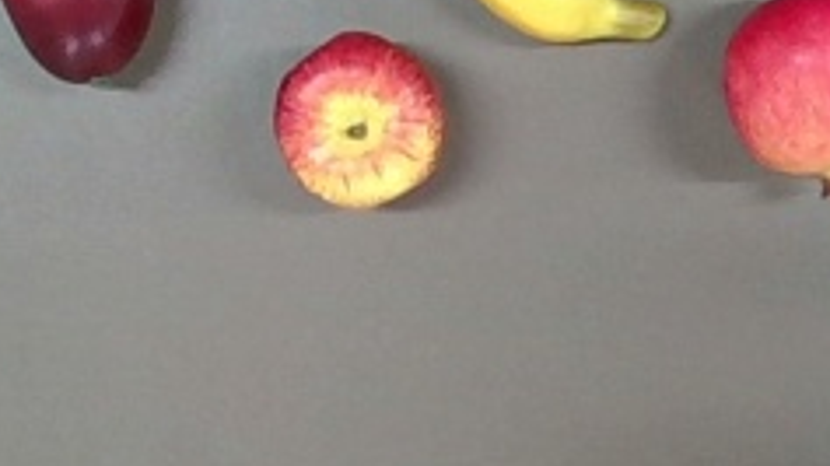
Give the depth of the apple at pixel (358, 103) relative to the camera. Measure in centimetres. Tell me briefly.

About 55.0 centimeters from the camera.

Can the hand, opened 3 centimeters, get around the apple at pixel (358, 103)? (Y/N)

N

